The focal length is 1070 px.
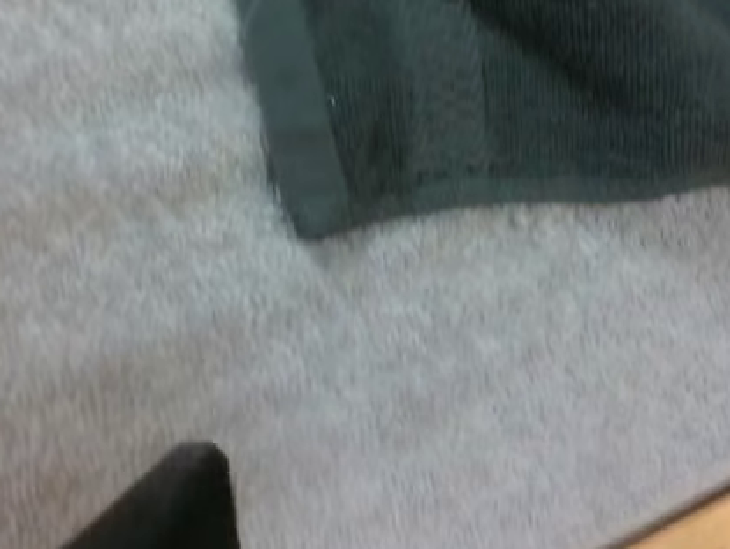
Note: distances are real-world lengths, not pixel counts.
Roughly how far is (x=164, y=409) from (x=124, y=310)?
0.097ft

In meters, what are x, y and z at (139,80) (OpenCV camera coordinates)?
(-0.063, -0.055, 0.308)

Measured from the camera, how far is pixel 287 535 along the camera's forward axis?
1.023 feet

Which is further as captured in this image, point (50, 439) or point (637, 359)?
point (637, 359)

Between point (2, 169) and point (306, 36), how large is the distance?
0.091m

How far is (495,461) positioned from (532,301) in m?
0.051

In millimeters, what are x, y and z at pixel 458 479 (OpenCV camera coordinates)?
(28, 62, 325)

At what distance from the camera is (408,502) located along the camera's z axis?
0.321m

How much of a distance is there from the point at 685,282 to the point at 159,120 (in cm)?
17.5

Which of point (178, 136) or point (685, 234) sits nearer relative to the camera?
point (178, 136)

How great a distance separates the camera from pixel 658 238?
34.6 centimetres

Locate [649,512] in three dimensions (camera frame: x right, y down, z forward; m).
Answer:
(0.091, 0.076, 0.340)

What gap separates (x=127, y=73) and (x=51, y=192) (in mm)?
39

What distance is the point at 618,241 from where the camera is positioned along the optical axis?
0.343 meters

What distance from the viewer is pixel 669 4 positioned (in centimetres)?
31.6

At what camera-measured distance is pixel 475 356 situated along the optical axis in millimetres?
329

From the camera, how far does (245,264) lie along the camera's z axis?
1.027 ft

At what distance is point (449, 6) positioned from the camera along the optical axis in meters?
0.323

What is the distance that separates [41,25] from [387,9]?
0.319ft

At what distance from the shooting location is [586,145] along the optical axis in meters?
0.331
